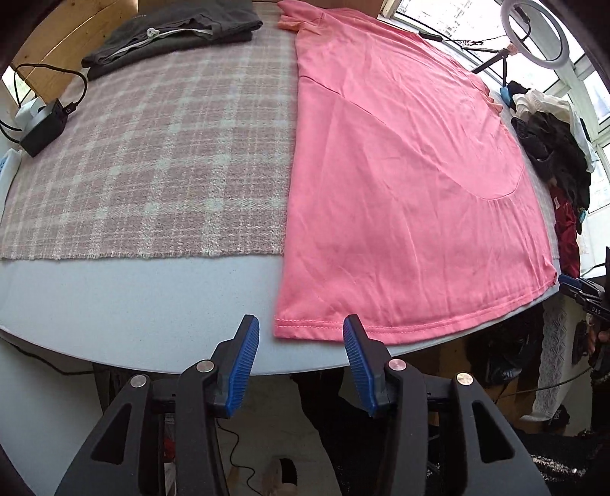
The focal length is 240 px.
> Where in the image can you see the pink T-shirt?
x=400, y=190
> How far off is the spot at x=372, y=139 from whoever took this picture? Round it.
28 cm
